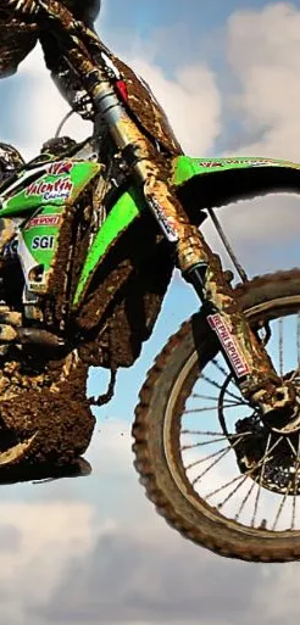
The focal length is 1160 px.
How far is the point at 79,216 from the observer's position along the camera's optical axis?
6875 mm

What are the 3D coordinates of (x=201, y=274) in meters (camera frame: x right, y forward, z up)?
(0.29, 6.48, 0.21)

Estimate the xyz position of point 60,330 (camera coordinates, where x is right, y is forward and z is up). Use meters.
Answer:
(-0.53, 6.79, -0.11)

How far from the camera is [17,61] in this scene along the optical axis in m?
7.64

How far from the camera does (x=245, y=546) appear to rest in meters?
6.07

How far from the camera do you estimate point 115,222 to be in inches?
268

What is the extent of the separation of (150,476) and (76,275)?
50.7 inches

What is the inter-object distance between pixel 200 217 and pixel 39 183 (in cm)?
100

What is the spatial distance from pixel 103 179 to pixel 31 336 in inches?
41.6

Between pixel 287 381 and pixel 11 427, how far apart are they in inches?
63.5

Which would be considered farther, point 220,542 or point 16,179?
point 16,179

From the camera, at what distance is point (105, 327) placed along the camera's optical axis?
276 inches

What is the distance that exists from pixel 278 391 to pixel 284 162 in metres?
1.35

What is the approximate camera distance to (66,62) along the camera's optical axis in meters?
7.53

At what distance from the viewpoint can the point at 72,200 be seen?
22.4ft

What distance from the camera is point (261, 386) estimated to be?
20.2 feet

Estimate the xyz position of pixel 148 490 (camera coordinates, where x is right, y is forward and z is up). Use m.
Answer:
(-0.01, 6.39, -0.99)

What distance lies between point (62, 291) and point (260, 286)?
115cm

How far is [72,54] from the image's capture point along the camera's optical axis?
7.02 m
